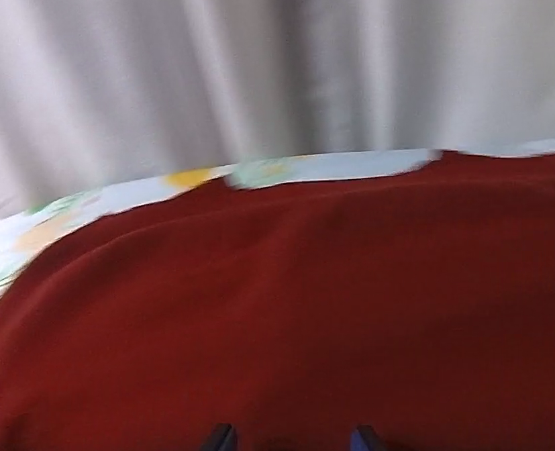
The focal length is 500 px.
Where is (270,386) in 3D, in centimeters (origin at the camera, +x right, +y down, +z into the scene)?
(-0.3, 5.6, 16.8)

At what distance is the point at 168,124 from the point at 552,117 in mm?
354

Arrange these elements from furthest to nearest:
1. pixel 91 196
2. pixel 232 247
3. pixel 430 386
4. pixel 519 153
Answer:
pixel 91 196 → pixel 519 153 → pixel 232 247 → pixel 430 386

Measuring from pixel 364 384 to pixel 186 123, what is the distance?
0.364 meters

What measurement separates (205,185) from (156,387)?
0.211m

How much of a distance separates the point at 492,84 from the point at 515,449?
13.67 inches

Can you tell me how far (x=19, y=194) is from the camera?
555 millimetres

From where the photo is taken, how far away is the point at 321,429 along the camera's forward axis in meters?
0.151

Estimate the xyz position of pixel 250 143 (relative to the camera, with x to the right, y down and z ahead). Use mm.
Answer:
(-23, -73, 437)

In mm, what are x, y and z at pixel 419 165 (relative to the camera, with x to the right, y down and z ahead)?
(96, -43, 335)

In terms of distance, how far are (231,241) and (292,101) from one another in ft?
0.762

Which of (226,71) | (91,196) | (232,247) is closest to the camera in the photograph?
(232,247)

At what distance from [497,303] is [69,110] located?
437 mm

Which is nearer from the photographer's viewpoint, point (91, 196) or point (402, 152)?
point (402, 152)

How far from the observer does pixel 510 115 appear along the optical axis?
15.90 inches

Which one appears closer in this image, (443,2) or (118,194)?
(443,2)

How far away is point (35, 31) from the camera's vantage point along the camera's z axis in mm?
424

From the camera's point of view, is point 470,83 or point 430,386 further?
point 470,83

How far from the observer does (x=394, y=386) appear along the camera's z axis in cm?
16.0

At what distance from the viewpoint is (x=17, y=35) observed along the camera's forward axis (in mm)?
429

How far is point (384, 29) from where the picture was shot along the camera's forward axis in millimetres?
386

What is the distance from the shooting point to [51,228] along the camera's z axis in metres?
0.438

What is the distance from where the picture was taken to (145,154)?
1.596 feet
